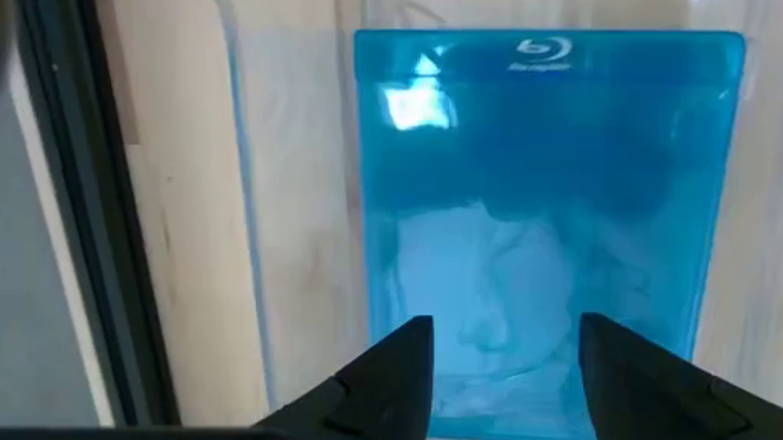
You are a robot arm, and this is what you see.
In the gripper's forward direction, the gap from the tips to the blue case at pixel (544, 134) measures 90 mm.
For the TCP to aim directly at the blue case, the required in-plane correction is 19 mm to the right and 34 mm up.
